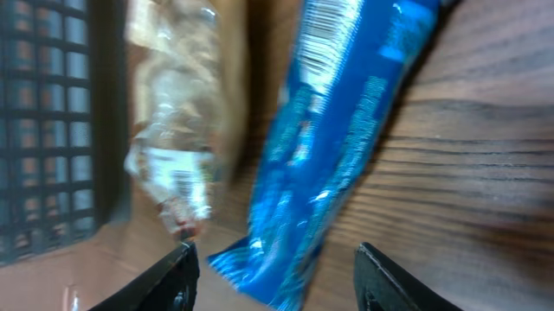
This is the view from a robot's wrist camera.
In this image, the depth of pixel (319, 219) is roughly 12.1 centimetres.
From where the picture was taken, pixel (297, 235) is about 12.2 centimetres away.
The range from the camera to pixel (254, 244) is 13.0 centimetres.
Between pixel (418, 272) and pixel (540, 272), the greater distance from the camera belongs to pixel (418, 272).
